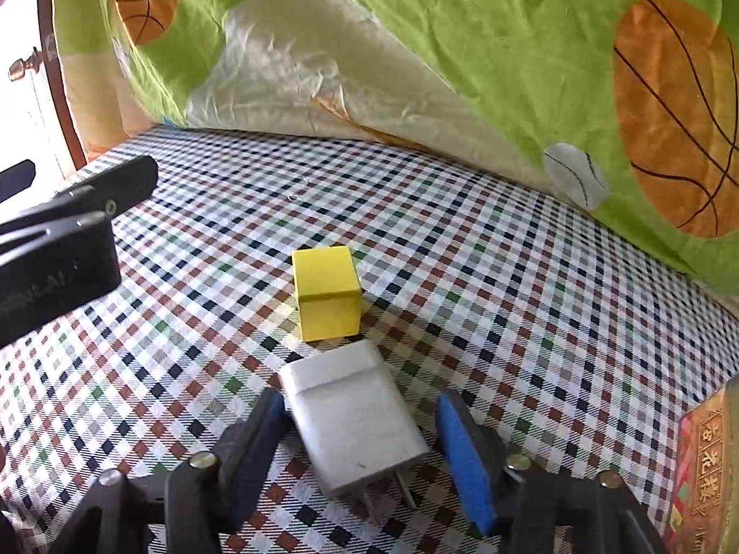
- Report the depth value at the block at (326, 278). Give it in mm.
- Looks like 127 mm.
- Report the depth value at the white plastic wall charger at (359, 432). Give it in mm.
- Looks like 99 mm.
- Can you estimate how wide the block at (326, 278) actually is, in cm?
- 2.4 cm, roughly.
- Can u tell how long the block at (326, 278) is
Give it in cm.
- Best guess, 3.8 cm.
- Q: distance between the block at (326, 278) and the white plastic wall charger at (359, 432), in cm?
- It comes to 5.9 cm.
